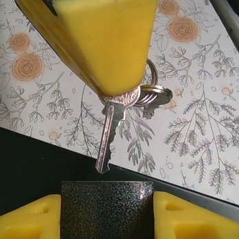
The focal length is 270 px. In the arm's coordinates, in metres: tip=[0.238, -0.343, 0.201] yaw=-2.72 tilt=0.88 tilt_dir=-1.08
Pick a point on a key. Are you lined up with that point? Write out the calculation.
Key: pixel (109, 129)
Where the gripper would land if it went straight down: (106, 208)
Offset right in the picture ≈ 0.002 m
Offset up in the picture ≈ 0.026 m
Picture right, in the arm's axes = (cos(yaw), sin(yaw)) = (cos(-2.72), sin(-2.72)) = (-0.912, -0.409)
Picture up, in the arm's axes = (-sin(yaw), cos(yaw)) = (0.409, -0.912)
Move = offset right × picture right + offset up × picture up = 0.002 × (-0.912, -0.409) + 0.026 × (0.409, -0.912) = (0.009, -0.025) m
Goal = tip + move = (0.238, -0.343) + (0.009, -0.025) = (0.247, -0.368) m
Distance to move = √(0.009² + (-0.025)²) = 0.027 m
Lined up (within 0.02 m)? 0.027 ≥ 0.02, so no
